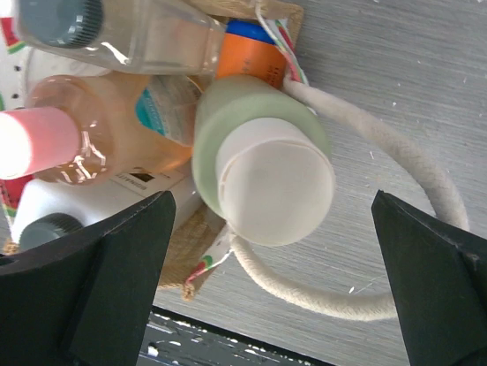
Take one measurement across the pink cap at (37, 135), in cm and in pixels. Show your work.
Actual size ≈ 2.9 cm
Edges: (35, 107), (41, 170)
Apparent size = sqrt((41 - 35)^2 + (170 - 107)^2) = 63 px
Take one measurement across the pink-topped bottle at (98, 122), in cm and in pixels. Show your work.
Actual size ≈ 5.9 cm
Edges: (98, 77), (98, 181)
Apparent size = 181 - 77 = 104 px
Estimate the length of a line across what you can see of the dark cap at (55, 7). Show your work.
Actual size ≈ 3.7 cm
Edges: (18, 7), (101, 7)
Apparent size = 101 - 18 = 83 px
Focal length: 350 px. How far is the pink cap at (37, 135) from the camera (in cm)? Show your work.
Distance = focal length * actual size / apparent size = 350 * 2.9 / 63 = 16.1 cm
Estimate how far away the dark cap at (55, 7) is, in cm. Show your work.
Distance = focal length * actual size / apparent size = 350 * 3.7 / 83 = 15.6 cm
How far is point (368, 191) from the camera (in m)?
0.336
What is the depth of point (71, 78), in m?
0.186
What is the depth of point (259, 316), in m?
0.384
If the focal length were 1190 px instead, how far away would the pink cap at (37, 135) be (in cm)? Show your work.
Distance = focal length * actual size / apparent size = 1190 * 2.9 / 63 = 54.8 cm
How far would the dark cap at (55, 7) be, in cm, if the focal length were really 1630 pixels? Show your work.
Distance = focal length * actual size / apparent size = 1630 * 3.7 / 83 = 72.7 cm
